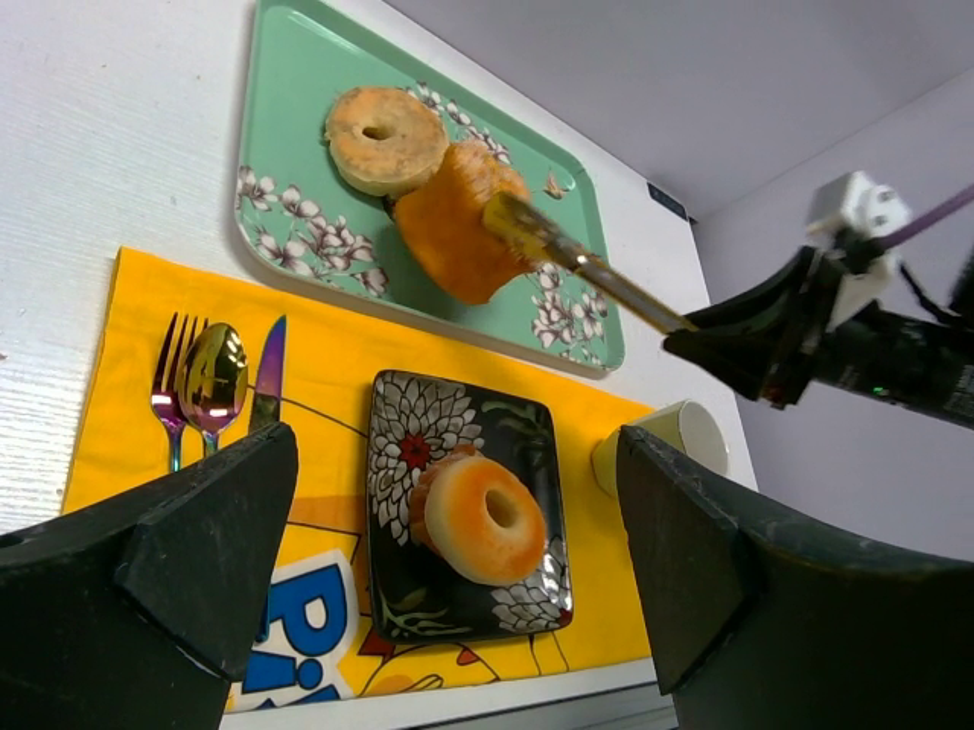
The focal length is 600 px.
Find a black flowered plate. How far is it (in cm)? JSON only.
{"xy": [423, 604], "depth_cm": 41.4}
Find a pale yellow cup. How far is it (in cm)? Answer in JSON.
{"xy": [685, 425], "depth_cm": 54.6}
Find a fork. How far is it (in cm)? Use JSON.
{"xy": [163, 399], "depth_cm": 35.6}
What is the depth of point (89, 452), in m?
0.32
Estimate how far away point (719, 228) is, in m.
1.03
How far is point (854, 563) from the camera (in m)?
0.06
